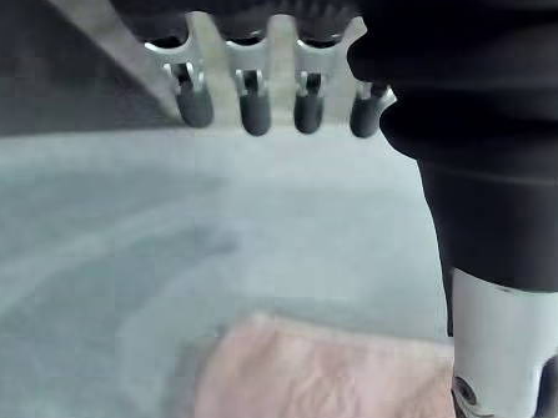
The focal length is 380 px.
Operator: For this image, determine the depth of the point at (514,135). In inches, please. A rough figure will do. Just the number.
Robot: 2
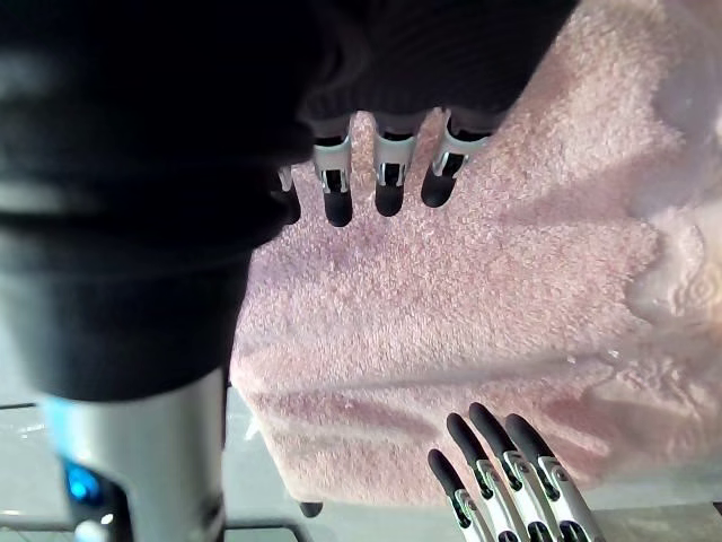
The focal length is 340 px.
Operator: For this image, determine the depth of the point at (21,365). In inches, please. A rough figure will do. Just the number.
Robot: 2
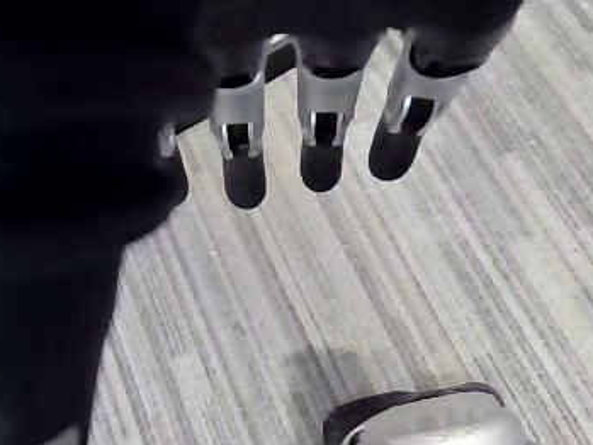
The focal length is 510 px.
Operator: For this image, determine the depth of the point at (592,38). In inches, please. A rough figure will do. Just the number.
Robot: 30
